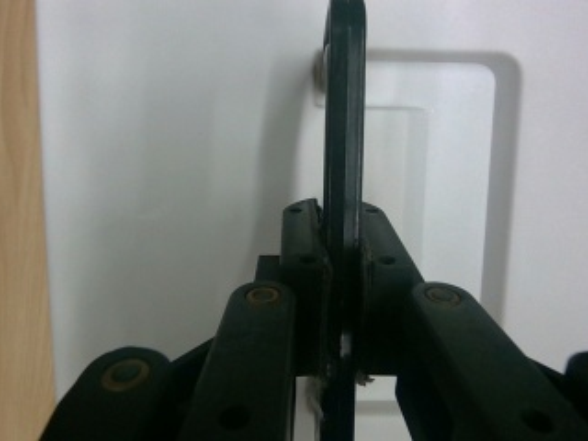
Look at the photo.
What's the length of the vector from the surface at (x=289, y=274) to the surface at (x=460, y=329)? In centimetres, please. 3.3 centimetres.
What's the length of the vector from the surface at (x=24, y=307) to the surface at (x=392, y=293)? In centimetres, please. 37.1 centimetres.
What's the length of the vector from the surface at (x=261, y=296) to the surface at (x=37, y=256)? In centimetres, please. 33.9 centimetres.
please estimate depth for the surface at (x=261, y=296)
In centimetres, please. 7.5 centimetres.
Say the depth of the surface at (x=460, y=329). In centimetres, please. 6.4 centimetres.
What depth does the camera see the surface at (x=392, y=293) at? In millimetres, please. 78 millimetres.
